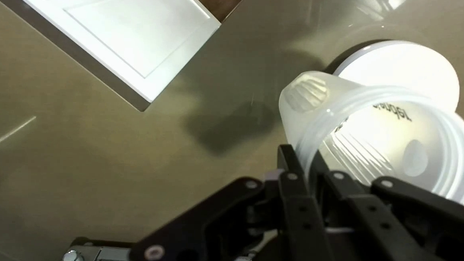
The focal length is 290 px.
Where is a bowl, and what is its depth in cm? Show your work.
Pixel: (406, 65)
Edge pixels: (353, 53), (459, 84)
Size in pixels = sqrt((459 - 353)^2 + (84 - 53)^2) = 110 px
Actual size: about 13.0 cm
Distance = focal length * actual size / size in pixels = 290 * 13.0 / 110 = 34.3 cm
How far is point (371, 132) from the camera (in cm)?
22.5
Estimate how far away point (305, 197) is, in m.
0.10
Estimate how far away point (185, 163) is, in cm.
53.9
